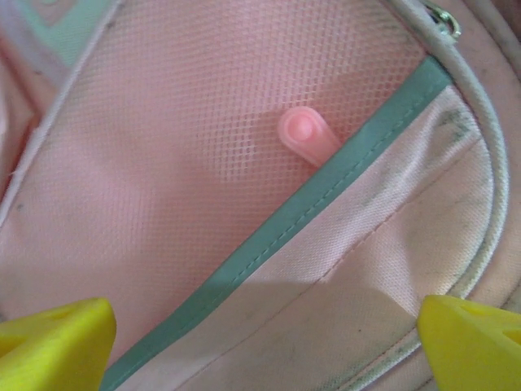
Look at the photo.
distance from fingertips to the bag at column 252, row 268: 0.017 meters.
